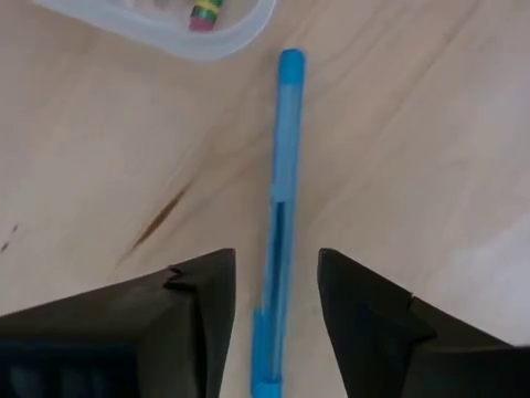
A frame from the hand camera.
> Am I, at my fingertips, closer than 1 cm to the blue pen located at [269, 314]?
Nope
